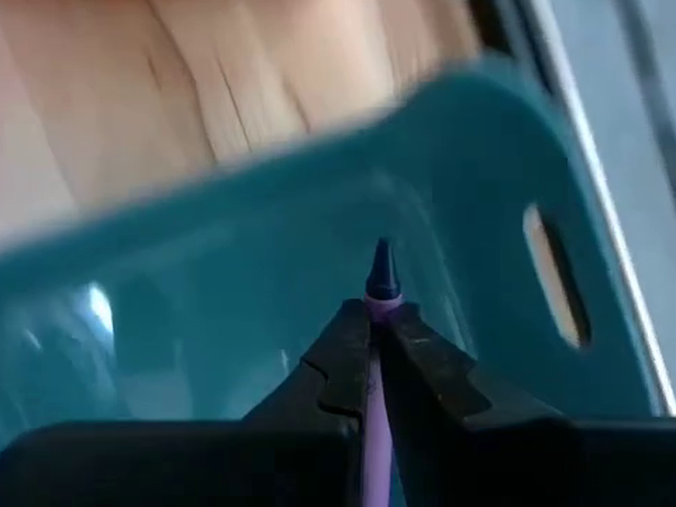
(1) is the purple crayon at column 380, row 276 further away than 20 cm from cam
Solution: no
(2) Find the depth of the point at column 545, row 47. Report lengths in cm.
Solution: 19.8 cm
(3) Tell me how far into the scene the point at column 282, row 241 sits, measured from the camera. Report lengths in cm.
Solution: 18.1 cm
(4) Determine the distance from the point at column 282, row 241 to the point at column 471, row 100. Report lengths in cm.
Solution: 8.8 cm
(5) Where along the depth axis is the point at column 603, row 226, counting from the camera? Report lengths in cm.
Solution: 13.3 cm
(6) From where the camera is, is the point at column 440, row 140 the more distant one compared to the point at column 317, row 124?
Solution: no
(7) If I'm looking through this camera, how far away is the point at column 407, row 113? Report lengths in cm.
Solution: 14.0 cm
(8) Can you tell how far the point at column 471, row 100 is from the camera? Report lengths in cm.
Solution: 12.8 cm
